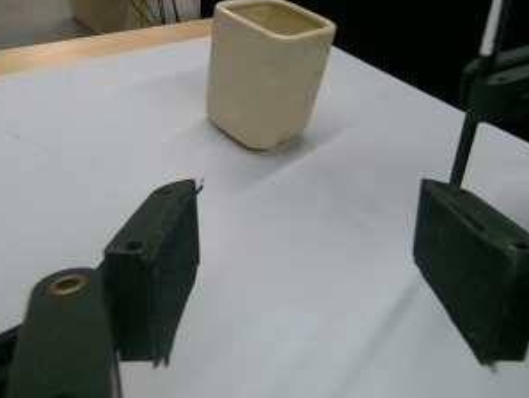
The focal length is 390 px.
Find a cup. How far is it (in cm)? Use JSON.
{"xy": [270, 70], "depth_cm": 29.0}
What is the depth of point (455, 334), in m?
0.24
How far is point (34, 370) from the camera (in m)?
0.05
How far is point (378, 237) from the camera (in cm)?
29.7
